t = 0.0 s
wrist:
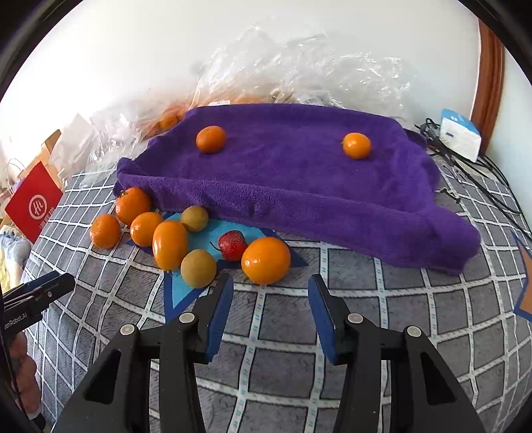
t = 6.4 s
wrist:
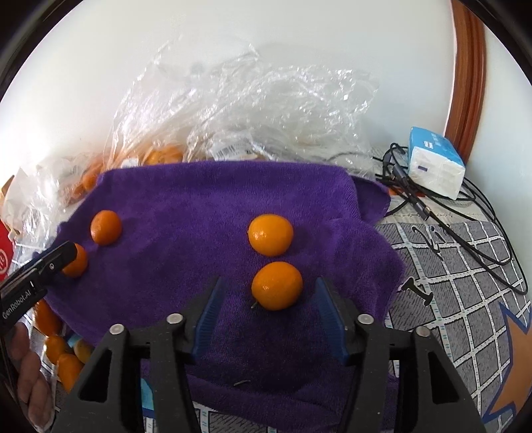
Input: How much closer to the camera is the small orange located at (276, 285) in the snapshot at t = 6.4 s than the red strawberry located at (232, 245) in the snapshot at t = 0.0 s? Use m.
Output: 0.022 meters
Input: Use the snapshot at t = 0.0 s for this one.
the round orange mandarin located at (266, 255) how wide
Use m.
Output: 0.033 meters
